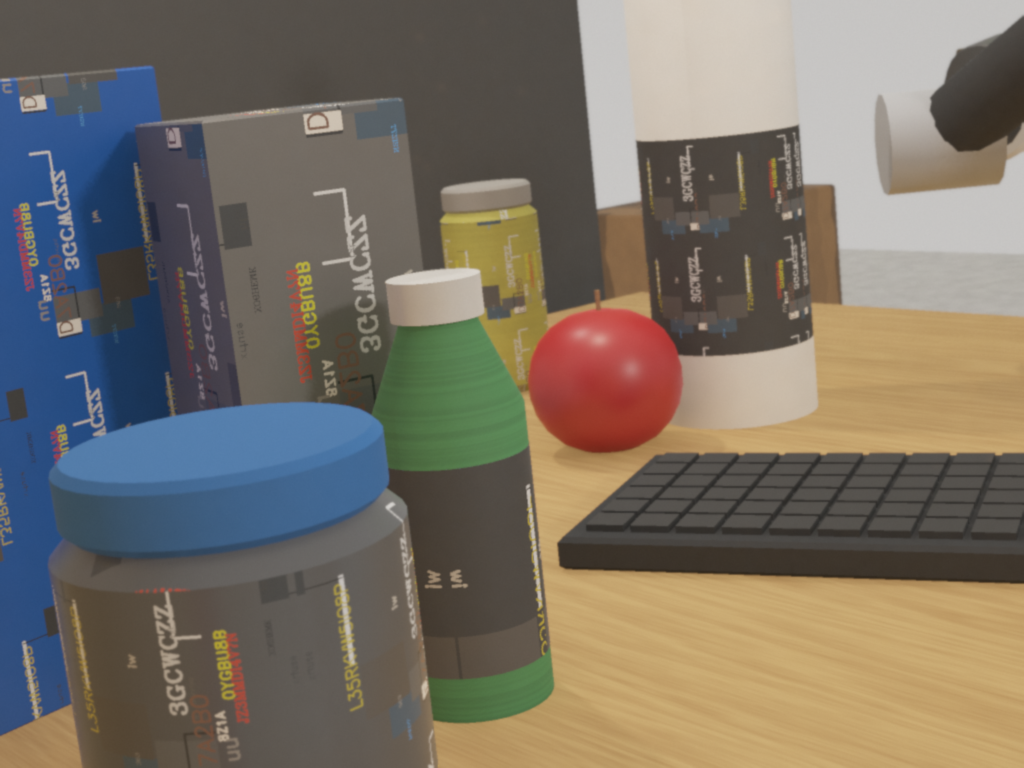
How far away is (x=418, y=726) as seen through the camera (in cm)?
33.0

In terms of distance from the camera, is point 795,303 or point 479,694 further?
point 795,303

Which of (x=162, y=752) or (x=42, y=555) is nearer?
(x=162, y=752)

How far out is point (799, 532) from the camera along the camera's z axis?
61.1 centimetres

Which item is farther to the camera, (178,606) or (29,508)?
(29,508)

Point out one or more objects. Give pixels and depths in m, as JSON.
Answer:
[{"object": "jar", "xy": [504, 261], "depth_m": 0.973}]

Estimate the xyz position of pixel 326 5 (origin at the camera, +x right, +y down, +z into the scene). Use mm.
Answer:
(-140, -285, 1192)

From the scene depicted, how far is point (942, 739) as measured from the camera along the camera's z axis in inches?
18.07

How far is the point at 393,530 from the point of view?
1.053 feet

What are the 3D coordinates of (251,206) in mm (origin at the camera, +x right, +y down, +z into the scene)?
(-84, -57, 510)

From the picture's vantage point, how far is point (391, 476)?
498mm

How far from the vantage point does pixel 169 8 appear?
1111 millimetres

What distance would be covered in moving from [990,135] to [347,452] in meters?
0.629

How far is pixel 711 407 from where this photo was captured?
0.848 metres

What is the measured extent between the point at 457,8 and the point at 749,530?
29.75 inches

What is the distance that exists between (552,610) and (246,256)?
185mm

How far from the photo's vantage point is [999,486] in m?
0.637

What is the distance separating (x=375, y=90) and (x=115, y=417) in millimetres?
705
